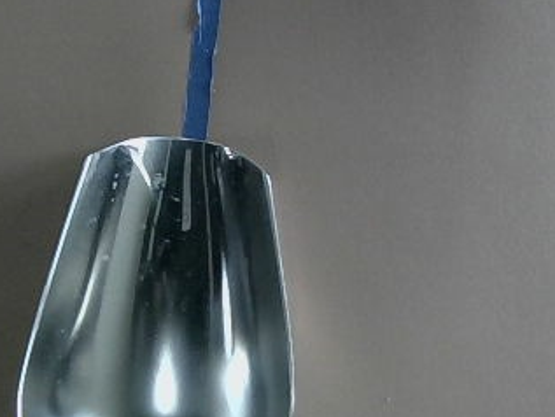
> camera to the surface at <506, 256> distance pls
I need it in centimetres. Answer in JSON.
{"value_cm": 32.8}
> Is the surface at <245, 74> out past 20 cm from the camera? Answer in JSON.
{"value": true}
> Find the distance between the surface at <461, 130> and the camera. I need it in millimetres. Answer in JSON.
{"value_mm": 327}
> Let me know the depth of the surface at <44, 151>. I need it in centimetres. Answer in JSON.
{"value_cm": 32.3}
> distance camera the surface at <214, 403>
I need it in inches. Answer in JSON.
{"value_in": 11.7}
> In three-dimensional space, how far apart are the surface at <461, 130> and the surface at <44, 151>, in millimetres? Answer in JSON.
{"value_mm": 167}
